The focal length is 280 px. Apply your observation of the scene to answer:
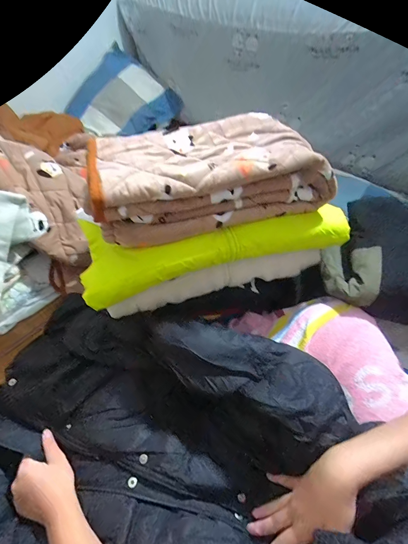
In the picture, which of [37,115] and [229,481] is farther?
[37,115]

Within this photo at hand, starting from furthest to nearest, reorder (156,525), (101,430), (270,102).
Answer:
1. (270,102)
2. (101,430)
3. (156,525)

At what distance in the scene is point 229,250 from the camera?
45.4cm

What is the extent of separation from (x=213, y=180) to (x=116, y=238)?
17.4 centimetres

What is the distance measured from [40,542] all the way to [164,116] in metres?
1.456

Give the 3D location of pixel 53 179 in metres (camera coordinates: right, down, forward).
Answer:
(-0.385, -0.237, 0.705)

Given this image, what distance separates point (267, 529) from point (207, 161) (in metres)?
0.527

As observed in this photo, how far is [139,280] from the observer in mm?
436

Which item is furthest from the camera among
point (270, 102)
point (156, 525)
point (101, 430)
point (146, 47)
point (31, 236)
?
point (146, 47)

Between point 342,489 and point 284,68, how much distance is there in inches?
43.49

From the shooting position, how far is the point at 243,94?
3.776 ft

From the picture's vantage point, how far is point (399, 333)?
0.592 meters

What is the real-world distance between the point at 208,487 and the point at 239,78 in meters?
1.311

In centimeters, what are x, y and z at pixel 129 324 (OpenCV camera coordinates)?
(-13.7, 9.7, 51.1)

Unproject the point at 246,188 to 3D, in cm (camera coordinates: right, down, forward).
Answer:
(6.7, -13.1, 43.2)

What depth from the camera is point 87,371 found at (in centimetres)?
50.4

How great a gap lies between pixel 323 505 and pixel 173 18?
153.3 cm

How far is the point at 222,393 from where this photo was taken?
410 mm

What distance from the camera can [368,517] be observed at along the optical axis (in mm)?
287

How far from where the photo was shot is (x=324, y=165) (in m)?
0.435

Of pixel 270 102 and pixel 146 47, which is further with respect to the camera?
pixel 146 47

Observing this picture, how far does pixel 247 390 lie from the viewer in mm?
402
